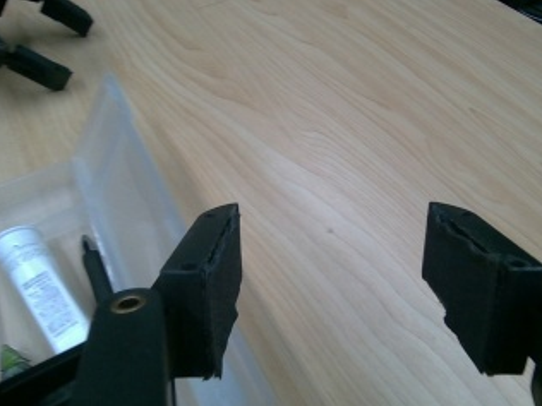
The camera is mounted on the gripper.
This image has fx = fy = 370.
How far off is the box near x=110, y=185 from whoever took this picture? A rough figure will do.
276 millimeters
How far into the scene is the spot at x=525, y=93, counting from the camera? A rough figure will do.
329 millimeters
From the camera, how far is the spot at x=148, y=115? A rough figure will do.
316 millimeters
How far into the scene is the spot at x=417, y=286, counting from the camera? A rough figure will do.
228 millimeters
How far is the spot at x=328, y=192 from where the picture was taken? A rough figure will do.
270 millimeters
